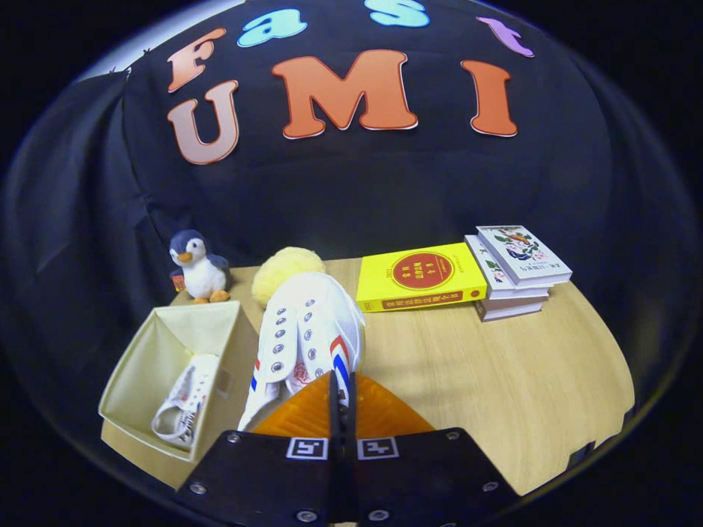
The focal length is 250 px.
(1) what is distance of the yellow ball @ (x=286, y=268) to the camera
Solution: 48.0 centimeters.
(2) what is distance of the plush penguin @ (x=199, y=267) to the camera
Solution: 53.6 centimeters.
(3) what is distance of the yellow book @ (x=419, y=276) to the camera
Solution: 50.8 centimeters.
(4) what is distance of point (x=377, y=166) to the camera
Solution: 61.8 centimeters.
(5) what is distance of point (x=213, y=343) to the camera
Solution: 35.4 centimeters.
